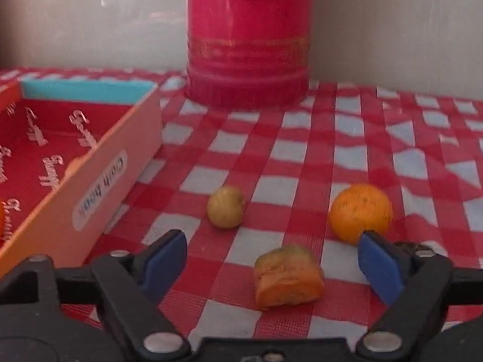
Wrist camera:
Q: Determine the physical width of the yellow fruit at (225,207). [cm] Answer in JSON.
A: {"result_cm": 2.4}
Q: The red cardboard box at (49,204) and the yellow fruit at (225,207): which is further from the camera? Answer in JSON.
A: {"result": "yellow fruit"}
